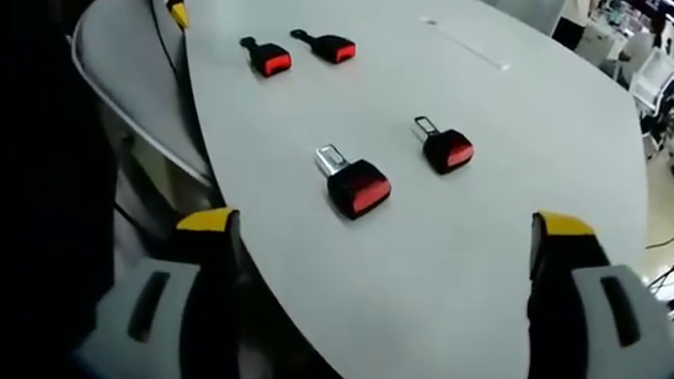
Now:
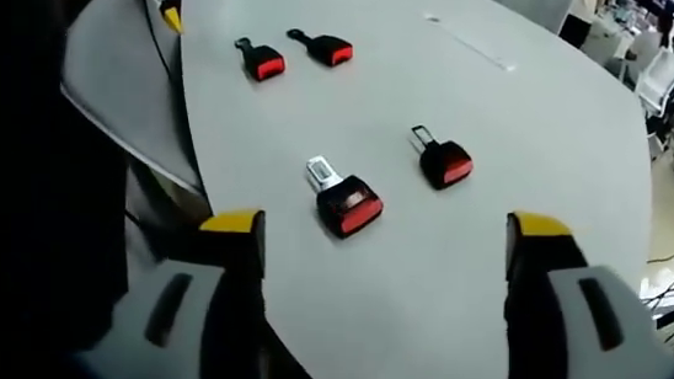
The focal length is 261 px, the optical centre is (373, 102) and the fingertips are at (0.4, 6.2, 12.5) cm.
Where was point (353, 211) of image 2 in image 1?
[363, 191]
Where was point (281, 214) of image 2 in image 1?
[291, 199]
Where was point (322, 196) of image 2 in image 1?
[333, 179]
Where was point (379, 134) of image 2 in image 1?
[382, 125]
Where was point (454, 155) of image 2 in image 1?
[456, 141]
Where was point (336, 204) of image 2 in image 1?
[347, 186]
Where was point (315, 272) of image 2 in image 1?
[327, 253]
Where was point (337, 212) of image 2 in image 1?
[348, 192]
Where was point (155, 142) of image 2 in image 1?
[167, 130]
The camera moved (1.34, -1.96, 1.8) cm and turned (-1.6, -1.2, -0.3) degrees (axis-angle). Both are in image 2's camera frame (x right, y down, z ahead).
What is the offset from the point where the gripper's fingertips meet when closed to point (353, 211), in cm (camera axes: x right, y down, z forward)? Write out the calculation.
Same point in image 1: (363, 191)
Lens distortion: too large to triangulate
Estimated depth ≈ 21.2 cm
Right of the camera ≈ -1.7 cm
Down from the camera ≈ 9.4 cm
From the fingertips = (right, down, depth) − fingertips = (-1.7, 9.4, 21.2) − (0.4, 6.2, 12.5) = (-2.1, 3.2, 8.7) cm
If I closed now, would that point be between the fingertips? no
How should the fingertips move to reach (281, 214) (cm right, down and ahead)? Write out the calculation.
Same point in image 1: (291, 199)
Lens distortion: too large to triangulate
Estimated depth ≈ 22.6 cm
Right of the camera ≈ -9.0 cm
Down from the camera ≈ 11.0 cm
From the fingertips = (right, down, depth) − fingertips = (-9.0, 11.0, 22.6) − (0.4, 6.2, 12.5) = (-9.4, 4.8, 10.1) cm
If I closed now, would that point be between the fingertips? no
